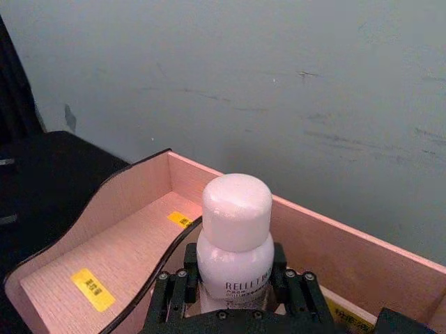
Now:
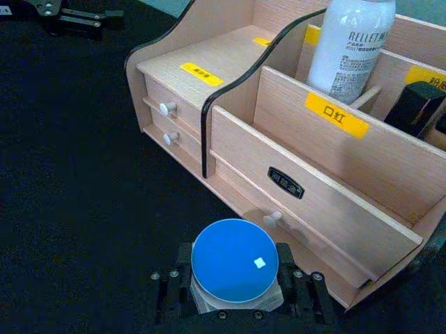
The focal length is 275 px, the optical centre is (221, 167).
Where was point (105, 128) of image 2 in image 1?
out of view
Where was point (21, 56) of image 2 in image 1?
out of view
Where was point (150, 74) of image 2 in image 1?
[30, 298]
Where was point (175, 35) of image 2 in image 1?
[71, 234]
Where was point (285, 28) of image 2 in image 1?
[176, 238]
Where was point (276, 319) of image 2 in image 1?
on the gripper
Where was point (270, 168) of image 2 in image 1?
out of view
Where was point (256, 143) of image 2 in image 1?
out of view
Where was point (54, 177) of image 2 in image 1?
out of view
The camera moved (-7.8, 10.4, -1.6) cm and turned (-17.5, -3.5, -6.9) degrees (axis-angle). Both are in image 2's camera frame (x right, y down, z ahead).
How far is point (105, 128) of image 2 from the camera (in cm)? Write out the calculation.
Match in image 1: out of view, so can't triangulate
Depth by eye ≈ 32.9 cm
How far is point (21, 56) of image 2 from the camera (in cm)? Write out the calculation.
Match in image 1: out of view, so can't triangulate
Depth by eye ≈ 44.1 cm
